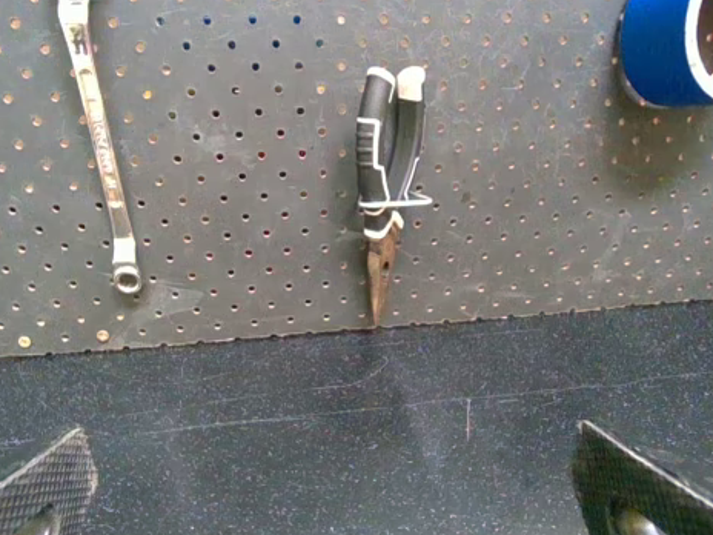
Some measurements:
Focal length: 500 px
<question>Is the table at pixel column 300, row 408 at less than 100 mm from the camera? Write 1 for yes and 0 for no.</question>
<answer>0</answer>
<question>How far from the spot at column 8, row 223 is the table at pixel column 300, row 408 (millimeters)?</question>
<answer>215</answer>
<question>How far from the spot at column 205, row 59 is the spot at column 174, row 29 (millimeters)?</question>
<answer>22</answer>
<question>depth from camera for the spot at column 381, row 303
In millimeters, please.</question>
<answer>356</answer>
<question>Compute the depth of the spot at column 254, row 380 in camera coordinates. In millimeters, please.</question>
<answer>322</answer>
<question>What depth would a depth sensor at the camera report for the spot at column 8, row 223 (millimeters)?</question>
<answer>294</answer>
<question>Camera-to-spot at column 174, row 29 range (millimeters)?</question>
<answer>276</answer>
